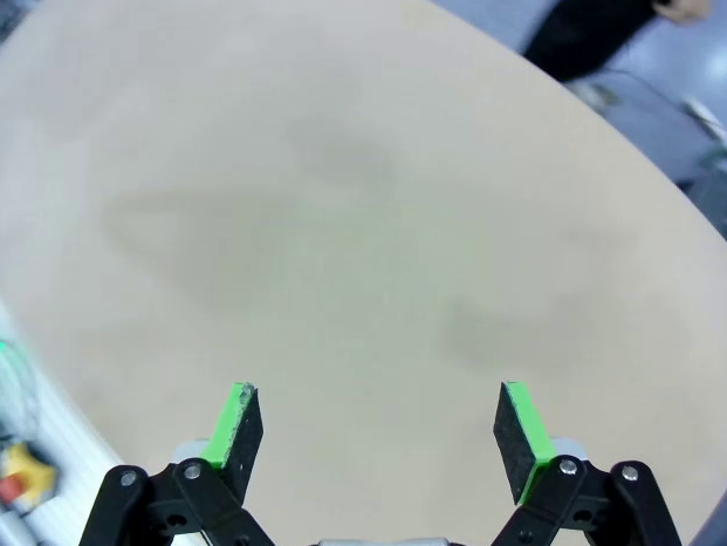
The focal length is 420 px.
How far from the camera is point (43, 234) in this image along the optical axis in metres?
0.40

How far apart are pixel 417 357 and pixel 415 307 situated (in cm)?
4.3

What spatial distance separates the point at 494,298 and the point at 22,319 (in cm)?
52.1

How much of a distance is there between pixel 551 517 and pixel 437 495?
0.933ft

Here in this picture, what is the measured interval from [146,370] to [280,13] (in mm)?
407

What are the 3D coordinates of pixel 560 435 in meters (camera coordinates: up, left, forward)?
(-0.145, -0.177, 0.335)

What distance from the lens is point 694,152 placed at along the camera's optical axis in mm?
1278

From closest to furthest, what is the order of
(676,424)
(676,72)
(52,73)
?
(676,424) → (52,73) → (676,72)

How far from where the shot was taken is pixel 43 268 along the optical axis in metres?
0.39

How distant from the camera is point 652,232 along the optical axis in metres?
0.36

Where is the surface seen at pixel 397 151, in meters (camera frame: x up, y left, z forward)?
(0.112, -0.031, 0.381)

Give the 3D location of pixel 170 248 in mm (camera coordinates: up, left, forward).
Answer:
(24, 187, 383)

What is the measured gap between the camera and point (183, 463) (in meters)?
0.11

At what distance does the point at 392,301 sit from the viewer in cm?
36.3

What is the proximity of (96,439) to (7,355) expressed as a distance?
241 mm

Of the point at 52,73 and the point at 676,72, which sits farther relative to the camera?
the point at 676,72

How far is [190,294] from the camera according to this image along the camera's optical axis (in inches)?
14.80

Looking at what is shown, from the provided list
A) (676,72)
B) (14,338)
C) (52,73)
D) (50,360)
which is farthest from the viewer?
(676,72)

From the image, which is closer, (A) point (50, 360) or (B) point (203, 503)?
(B) point (203, 503)

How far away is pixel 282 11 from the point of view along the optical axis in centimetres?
41.3

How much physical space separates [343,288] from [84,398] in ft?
1.00

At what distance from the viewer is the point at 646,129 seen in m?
1.30

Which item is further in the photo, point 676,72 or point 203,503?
point 676,72
